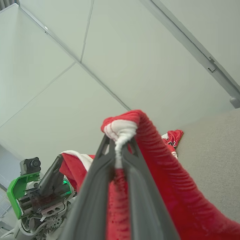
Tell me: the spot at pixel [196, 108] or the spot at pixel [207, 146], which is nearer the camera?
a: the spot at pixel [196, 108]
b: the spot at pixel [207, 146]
b
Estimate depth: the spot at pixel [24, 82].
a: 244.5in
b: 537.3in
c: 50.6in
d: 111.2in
c
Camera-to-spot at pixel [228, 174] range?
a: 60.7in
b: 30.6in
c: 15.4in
c
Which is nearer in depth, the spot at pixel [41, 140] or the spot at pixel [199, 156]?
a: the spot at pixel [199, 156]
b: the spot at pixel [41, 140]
a
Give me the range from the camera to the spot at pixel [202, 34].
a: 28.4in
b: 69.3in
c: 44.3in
a
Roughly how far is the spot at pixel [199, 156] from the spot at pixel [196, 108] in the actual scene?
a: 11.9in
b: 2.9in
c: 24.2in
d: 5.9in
c
